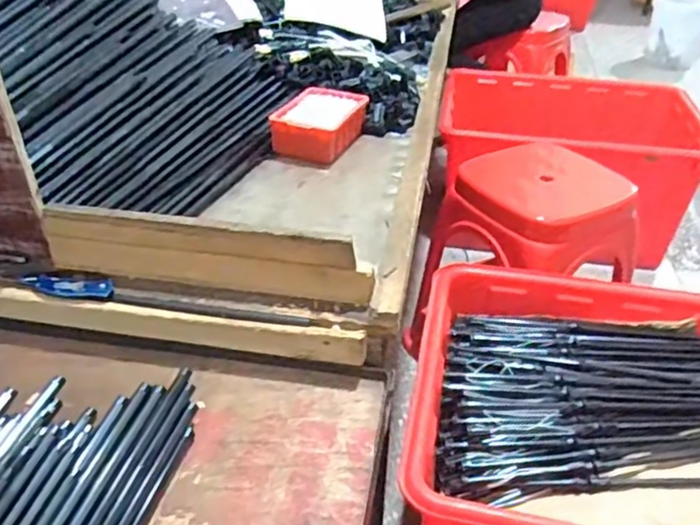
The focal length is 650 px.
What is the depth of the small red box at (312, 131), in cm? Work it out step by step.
Opposite edges: (268, 119), (364, 119)
Physical span across the view: about 13.7 cm
Span in the image = 364 - 268 = 96 px
Depth = focal length * physical span / span in the image = 650 * 13.7 / 96 = 92.8 cm
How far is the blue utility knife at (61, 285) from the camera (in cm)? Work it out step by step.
Opposite edges: (22, 284), (114, 289)
Physical span across the view: about 9.0 cm
Span in the image = sqrt((114 - 22)^2 + (289 - 284)^2) = 92 px
Depth = focal length * physical span / span in the image = 650 * 9.0 / 92 = 63.6 cm
